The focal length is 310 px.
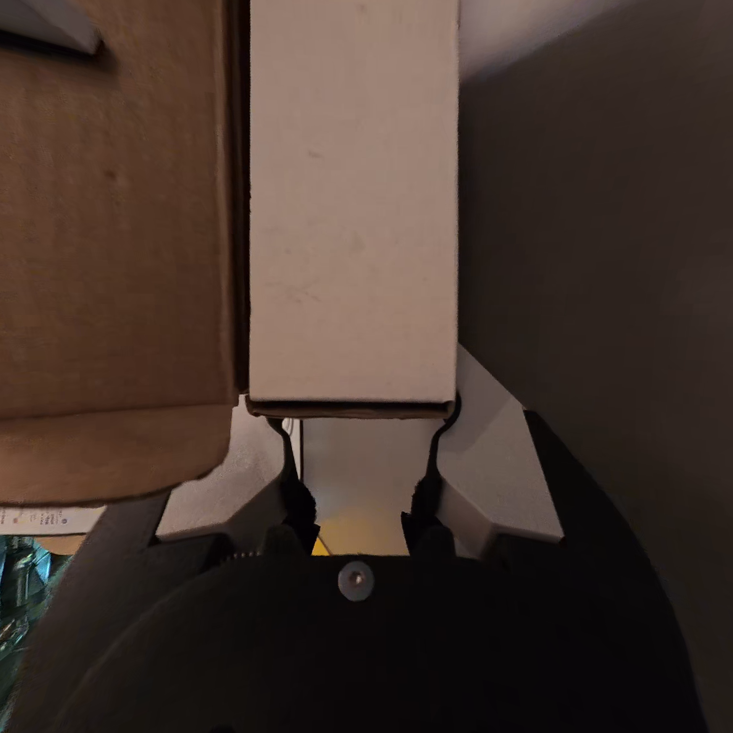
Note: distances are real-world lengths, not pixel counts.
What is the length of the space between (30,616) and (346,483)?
4.976 m

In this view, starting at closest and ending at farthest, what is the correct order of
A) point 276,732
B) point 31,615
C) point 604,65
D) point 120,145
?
point 276,732 → point 120,145 → point 604,65 → point 31,615

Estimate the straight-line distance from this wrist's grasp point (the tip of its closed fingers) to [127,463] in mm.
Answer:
111

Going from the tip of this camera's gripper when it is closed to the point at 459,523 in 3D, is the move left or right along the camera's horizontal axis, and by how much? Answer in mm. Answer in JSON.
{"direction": "right", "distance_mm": 21}

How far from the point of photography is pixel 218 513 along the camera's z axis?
0.210 feet

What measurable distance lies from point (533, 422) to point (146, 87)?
120mm

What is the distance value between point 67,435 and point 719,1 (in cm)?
16.3

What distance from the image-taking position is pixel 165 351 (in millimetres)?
64

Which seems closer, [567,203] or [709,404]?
[709,404]

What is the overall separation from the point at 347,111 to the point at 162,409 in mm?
80

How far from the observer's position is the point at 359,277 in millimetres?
72

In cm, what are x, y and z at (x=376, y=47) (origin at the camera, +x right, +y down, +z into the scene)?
(0.2, -7.7, 7.4)

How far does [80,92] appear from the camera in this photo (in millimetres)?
61

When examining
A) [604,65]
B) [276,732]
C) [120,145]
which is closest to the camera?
[276,732]

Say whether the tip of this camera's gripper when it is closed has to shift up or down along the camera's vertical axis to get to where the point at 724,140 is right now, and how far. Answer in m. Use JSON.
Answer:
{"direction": "up", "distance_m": 0.036}

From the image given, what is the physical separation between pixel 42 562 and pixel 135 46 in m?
5.168

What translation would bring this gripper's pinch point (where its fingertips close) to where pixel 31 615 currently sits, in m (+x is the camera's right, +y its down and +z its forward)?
(-3.361, 2.511, 2.930)

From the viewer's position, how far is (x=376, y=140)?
7.3cm

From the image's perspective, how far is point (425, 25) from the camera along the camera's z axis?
0.241 ft

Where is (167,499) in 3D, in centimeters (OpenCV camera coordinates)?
(-4.4, 2.9, 6.7)

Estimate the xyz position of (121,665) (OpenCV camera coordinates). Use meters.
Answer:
(-0.033, 0.041, 0.042)

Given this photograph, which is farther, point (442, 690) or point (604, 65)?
point (604, 65)

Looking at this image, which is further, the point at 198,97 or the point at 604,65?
the point at 604,65

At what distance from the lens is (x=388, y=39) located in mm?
74

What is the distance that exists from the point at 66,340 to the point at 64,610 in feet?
0.151

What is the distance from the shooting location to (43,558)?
330.5 centimetres

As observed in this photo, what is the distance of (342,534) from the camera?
299 millimetres
